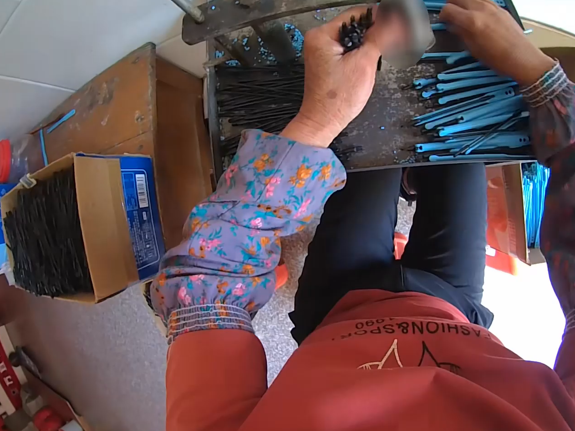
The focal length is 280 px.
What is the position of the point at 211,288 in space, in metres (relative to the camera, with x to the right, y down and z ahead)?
(-0.067, 0.063, 0.233)

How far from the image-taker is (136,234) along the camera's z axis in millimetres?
370

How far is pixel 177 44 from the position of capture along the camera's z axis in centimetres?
48.2

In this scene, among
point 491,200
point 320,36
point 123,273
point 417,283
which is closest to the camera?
point 320,36

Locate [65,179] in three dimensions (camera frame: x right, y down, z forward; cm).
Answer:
(-30.4, -5.1, 29.0)

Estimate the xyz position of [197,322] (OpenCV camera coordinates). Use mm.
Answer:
(-78, 90, 218)

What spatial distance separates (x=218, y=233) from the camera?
0.774 feet

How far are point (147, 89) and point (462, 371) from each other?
0.57m

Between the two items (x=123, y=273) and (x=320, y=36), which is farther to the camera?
(x=123, y=273)

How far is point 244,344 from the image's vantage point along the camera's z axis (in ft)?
0.72

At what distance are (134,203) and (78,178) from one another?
114mm

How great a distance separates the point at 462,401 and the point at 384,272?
11.00 inches

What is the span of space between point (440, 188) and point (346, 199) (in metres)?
0.15

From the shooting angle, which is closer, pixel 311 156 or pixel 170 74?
pixel 311 156

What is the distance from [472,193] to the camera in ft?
1.16

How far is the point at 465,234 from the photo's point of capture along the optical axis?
0.37 meters

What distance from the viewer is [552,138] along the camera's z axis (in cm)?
16.7

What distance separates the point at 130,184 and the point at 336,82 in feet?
1.05

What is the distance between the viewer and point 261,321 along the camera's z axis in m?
1.08

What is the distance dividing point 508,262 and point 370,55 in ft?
2.35

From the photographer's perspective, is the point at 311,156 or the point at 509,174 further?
the point at 509,174

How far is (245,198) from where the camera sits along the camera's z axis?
23.0 centimetres

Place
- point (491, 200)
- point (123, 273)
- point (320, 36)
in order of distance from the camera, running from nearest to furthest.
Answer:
point (320, 36) < point (123, 273) < point (491, 200)
